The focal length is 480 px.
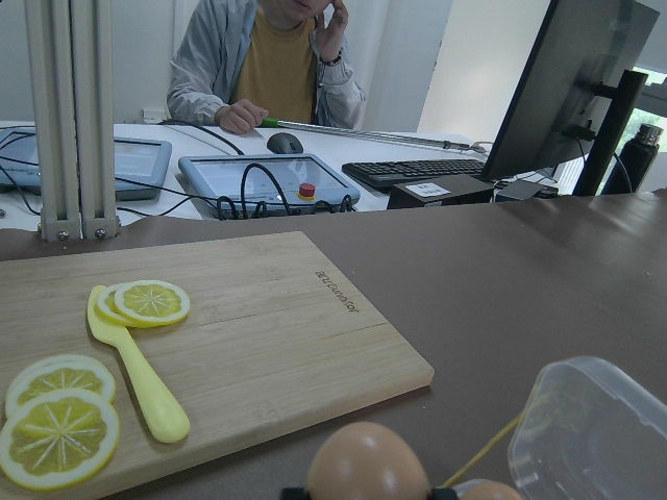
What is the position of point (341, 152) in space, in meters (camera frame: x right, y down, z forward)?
(0.018, -0.252, 1.216)

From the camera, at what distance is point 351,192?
91.1cm

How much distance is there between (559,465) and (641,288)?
0.461 metres

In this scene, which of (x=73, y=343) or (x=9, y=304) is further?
(x=9, y=304)

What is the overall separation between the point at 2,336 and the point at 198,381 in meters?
0.139

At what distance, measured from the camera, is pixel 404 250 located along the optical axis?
591mm

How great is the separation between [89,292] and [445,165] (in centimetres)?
97.9

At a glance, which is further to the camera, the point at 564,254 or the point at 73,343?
the point at 564,254

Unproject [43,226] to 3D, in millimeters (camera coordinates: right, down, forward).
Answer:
(-275, -25, 457)

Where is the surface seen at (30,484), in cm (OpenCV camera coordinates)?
(-15.4, 11.8, 24.5)

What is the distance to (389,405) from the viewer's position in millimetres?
365

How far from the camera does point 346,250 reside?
56.3 cm

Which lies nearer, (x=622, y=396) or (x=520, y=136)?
(x=622, y=396)

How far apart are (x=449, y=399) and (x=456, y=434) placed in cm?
3.5

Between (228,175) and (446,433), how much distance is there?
662 mm

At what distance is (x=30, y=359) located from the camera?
31.9 centimetres

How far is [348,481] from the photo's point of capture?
14.9 cm

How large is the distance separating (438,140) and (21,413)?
140.0 cm

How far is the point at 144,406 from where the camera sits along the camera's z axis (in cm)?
29.5

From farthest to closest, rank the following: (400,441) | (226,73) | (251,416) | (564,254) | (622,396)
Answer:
1. (226,73)
2. (564,254)
3. (251,416)
4. (622,396)
5. (400,441)

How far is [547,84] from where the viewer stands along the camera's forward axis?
773 millimetres

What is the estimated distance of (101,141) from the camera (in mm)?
439

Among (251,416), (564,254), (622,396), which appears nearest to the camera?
(622,396)
